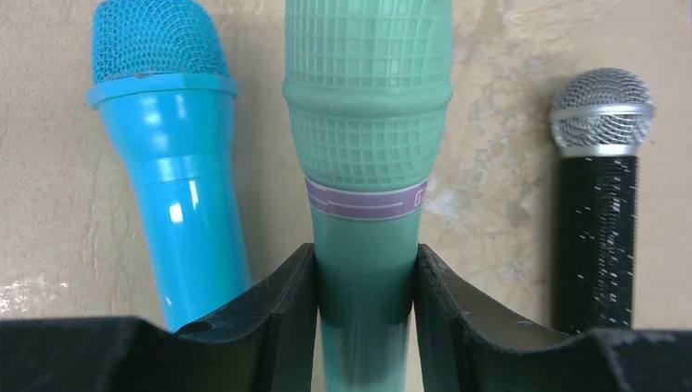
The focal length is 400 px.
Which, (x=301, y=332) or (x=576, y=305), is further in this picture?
(x=576, y=305)

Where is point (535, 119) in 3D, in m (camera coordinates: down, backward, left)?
(-0.046, -0.234, -0.114)

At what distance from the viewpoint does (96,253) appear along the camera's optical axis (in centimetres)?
16.6

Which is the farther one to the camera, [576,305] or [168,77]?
[576,305]

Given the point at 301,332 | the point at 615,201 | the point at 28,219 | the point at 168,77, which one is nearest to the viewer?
the point at 301,332

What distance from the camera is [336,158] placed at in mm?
92

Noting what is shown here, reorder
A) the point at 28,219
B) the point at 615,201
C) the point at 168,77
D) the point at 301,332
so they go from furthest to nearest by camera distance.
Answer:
the point at 615,201, the point at 28,219, the point at 168,77, the point at 301,332

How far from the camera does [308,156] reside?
0.097 metres

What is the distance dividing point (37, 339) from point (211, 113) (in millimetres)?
115

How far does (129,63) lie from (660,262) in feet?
1.102

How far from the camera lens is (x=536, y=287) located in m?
0.233

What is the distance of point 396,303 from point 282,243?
0.274 feet

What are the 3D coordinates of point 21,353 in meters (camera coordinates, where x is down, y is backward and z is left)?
(0.013, -0.035, 0.028)

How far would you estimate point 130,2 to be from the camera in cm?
13.3

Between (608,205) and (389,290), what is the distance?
0.158 m

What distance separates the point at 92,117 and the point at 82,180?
1.02 inches

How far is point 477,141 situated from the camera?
8.71 inches

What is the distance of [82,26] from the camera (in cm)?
16.5

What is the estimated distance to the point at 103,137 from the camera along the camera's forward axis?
0.168 meters

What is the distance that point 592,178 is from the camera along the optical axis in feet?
0.674

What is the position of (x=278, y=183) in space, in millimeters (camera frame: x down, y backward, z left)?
(-6, -188, 31)

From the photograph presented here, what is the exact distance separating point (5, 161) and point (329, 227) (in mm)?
136

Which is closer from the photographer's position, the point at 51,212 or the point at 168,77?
the point at 168,77
